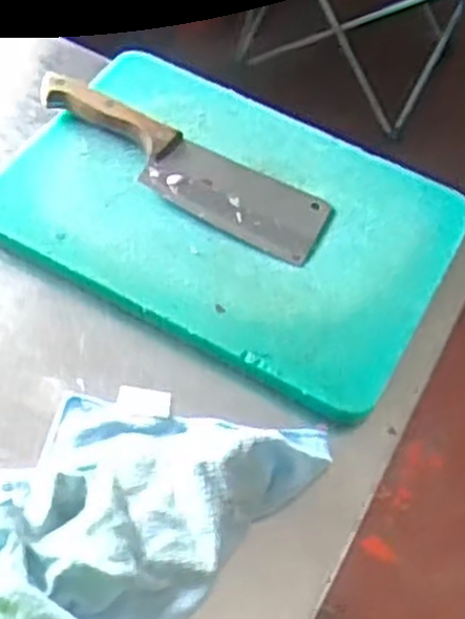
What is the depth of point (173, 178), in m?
0.751
